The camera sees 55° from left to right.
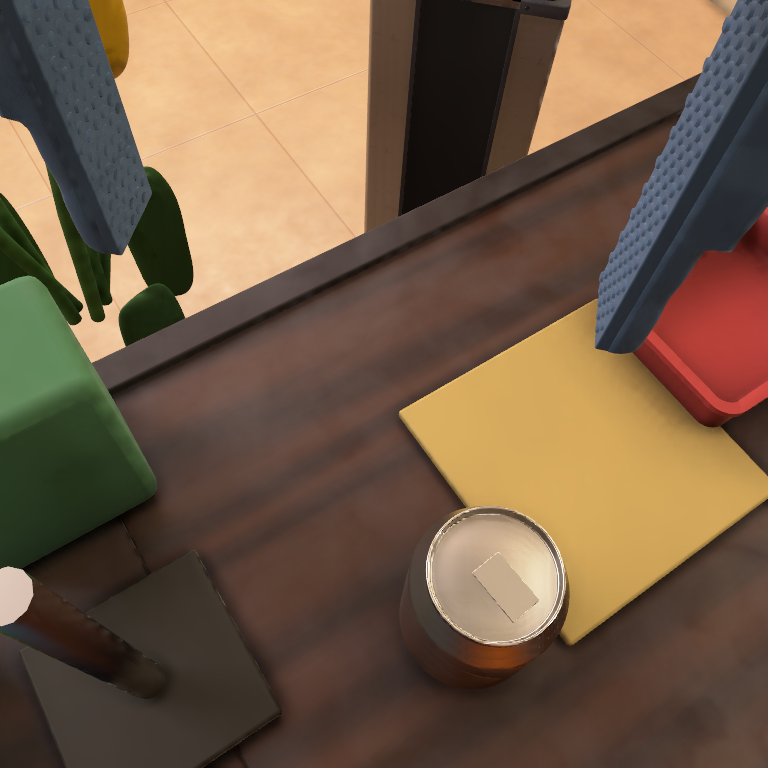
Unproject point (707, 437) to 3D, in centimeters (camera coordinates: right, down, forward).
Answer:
(18.1, 3.0, 41.2)

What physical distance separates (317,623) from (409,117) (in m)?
0.738

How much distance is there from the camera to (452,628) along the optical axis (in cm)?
27.6

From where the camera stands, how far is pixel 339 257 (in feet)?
1.526

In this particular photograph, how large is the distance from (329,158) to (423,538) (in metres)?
1.520

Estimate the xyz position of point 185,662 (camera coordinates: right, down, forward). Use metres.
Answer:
(-0.092, 0.129, 0.342)

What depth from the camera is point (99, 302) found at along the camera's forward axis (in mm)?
1010

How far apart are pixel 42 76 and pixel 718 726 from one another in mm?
373

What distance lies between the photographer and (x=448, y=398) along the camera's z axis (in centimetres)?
41.8

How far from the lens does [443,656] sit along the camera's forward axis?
0.293 m

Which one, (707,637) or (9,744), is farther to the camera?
(707,637)

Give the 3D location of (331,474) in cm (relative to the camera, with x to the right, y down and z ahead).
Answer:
(-2.8, 4.9, 39.9)

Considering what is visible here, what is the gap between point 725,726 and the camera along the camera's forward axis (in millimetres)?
345

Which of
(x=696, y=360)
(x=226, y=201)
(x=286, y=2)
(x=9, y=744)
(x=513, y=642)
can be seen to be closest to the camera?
(x=513, y=642)

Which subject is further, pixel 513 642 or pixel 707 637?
pixel 707 637

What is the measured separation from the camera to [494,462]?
1.310ft

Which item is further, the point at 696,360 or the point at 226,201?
the point at 226,201

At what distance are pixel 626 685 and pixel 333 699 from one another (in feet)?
0.458

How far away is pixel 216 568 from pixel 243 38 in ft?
6.019

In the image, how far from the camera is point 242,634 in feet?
1.169

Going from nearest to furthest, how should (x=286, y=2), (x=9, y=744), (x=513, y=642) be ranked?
(x=513, y=642) < (x=9, y=744) < (x=286, y=2)

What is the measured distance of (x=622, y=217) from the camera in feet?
1.634

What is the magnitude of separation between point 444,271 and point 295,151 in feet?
4.411
